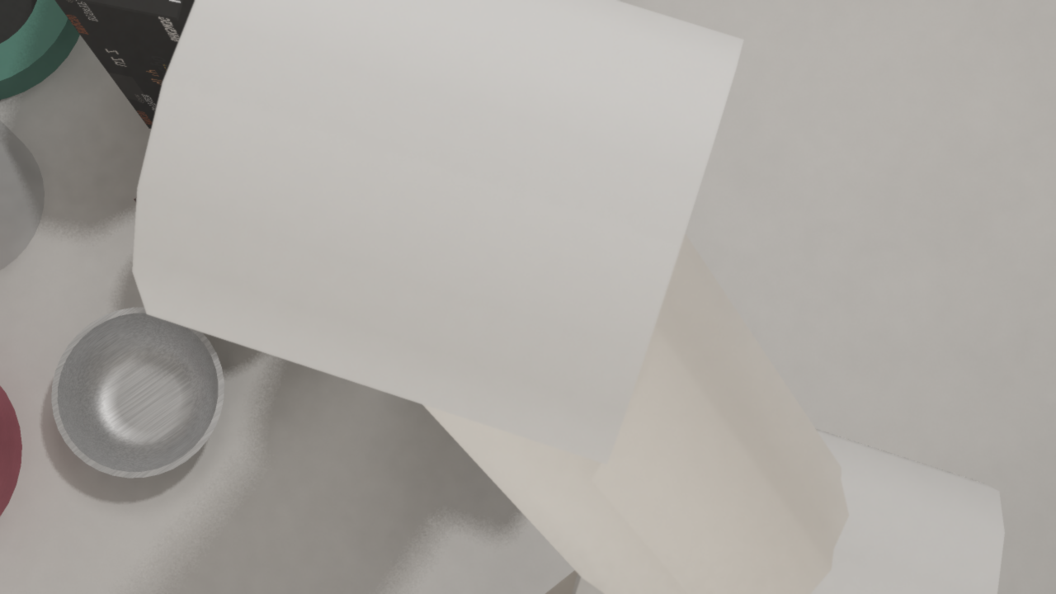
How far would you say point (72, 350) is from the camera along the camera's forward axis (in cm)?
82.5

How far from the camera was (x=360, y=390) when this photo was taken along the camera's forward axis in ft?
2.790

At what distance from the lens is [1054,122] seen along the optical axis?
881 mm

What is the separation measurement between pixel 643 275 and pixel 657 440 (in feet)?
0.266

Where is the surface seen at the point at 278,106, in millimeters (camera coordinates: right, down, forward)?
(-54, -41, 351)

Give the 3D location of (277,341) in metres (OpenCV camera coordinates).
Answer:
(-0.059, 0.010, 0.384)

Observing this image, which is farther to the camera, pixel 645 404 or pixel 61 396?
pixel 61 396

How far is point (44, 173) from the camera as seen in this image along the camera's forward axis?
874mm

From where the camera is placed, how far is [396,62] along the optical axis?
354mm

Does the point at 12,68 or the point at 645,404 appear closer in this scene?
the point at 645,404

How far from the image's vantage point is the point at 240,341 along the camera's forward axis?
392mm

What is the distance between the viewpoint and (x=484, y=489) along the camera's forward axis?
2.757ft

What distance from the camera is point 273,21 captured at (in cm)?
35.5

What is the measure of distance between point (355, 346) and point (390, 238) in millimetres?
31

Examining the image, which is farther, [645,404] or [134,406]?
[134,406]

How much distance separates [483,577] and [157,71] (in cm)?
29.7

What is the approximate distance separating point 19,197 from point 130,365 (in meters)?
0.102

